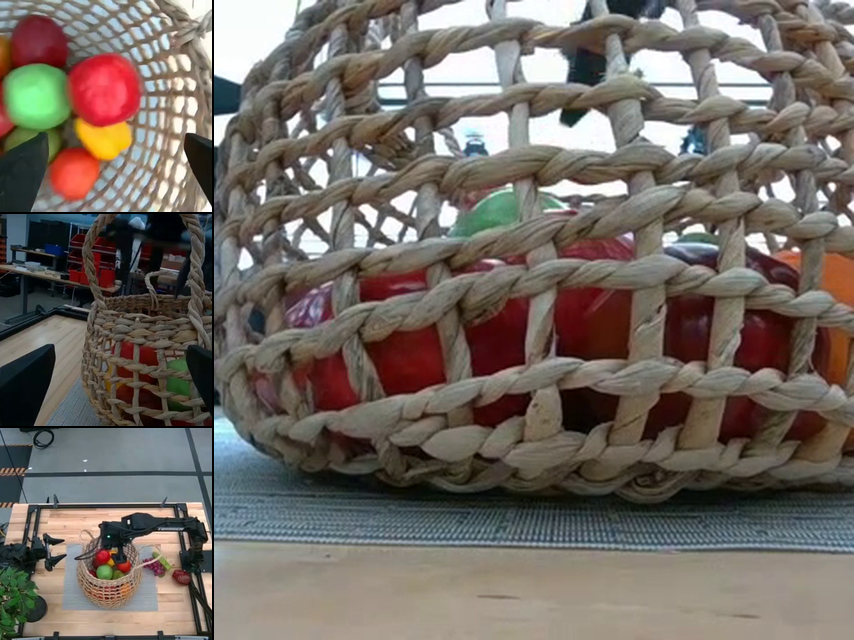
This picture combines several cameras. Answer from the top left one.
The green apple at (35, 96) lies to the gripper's left.
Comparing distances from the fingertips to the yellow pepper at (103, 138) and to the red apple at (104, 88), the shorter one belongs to the red apple.
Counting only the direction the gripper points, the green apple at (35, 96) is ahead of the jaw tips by 94 mm.
